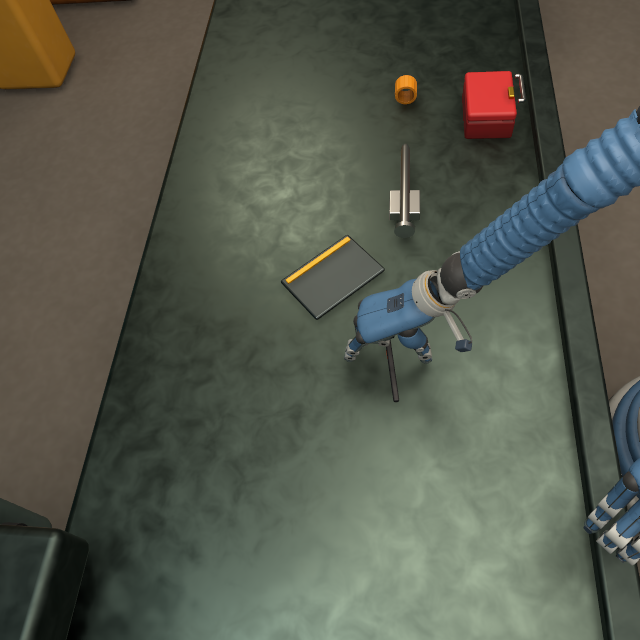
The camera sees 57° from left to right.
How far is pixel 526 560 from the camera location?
3.647 feet

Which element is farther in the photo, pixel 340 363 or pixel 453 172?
pixel 453 172

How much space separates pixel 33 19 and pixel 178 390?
2669 mm

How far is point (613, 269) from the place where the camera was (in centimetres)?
239.2

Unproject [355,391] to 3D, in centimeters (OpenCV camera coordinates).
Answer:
(7.9, 15.9, 131.9)

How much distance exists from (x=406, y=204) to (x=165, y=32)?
8.862 ft

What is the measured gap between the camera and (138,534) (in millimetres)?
1208

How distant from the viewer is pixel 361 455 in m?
1.244

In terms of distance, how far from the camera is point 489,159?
5.331 feet

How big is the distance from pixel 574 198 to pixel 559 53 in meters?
2.715

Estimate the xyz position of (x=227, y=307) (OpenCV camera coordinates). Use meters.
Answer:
(-0.229, -0.031, 1.466)

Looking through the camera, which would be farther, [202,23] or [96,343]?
[202,23]

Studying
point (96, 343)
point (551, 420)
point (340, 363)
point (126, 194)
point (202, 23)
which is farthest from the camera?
point (202, 23)

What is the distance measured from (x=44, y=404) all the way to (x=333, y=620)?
169.0cm

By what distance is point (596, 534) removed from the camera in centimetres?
108.7

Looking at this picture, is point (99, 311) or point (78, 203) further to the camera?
point (78, 203)

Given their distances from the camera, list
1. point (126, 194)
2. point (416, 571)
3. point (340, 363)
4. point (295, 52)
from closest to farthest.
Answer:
point (416, 571) → point (340, 363) → point (295, 52) → point (126, 194)

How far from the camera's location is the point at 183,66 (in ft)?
10.950

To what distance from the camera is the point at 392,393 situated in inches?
50.95

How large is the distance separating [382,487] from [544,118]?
3.623 feet

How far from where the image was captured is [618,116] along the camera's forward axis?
9.223ft

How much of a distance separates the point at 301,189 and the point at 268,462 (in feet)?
2.521

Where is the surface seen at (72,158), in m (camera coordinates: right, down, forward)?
(-1.275, -0.832, 3.046)
